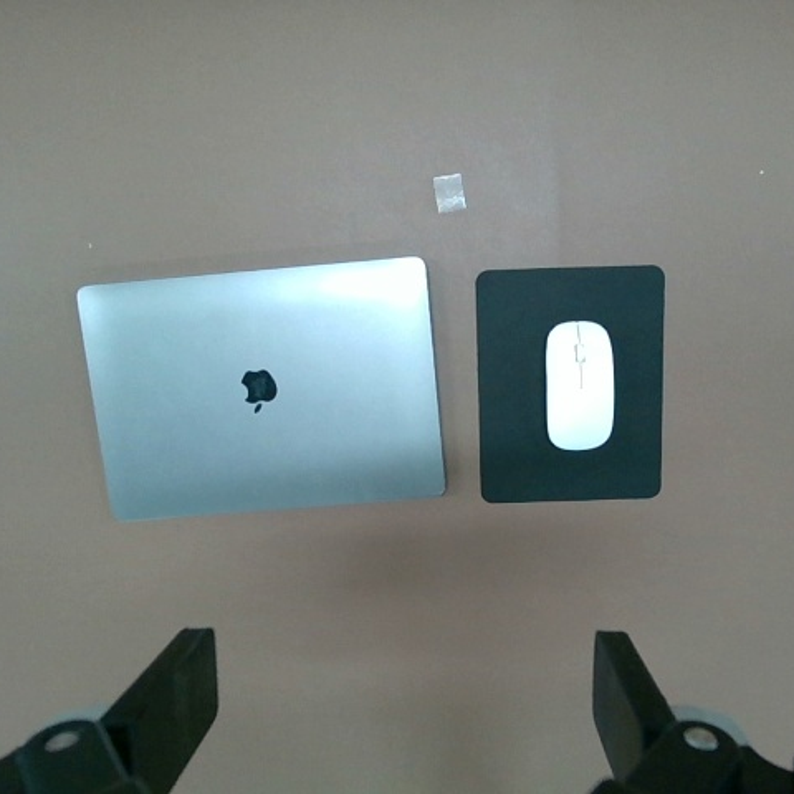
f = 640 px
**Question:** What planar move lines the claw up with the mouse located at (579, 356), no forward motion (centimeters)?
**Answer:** right 12.6 centimeters and up 6.9 centimeters

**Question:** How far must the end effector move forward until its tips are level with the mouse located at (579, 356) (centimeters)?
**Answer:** approx. 40.4 centimeters

